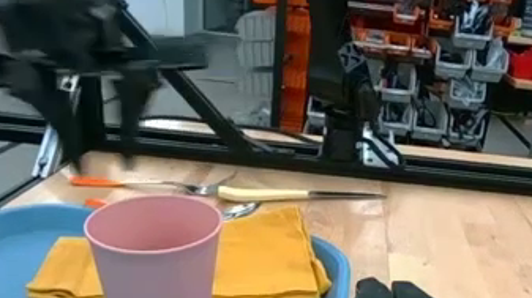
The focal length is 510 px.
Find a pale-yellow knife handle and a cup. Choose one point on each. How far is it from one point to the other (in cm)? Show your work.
Pale-yellow knife handle: pixel (234, 194), depth ~ 62.9 cm
Cup: pixel (153, 232), depth ~ 36.5 cm
Offset in the image plane ~ 3.8 cm
Depth offset = 62.9 - 36.5 = 26.4 cm
Total distance = sqrt(offset in the image plane**2 + depth offset**2) = sqrt(3.8**2 + 26.4**2) = 26.7 cm
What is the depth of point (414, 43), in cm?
231.2
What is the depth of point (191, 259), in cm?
31.2
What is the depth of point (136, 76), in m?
0.392
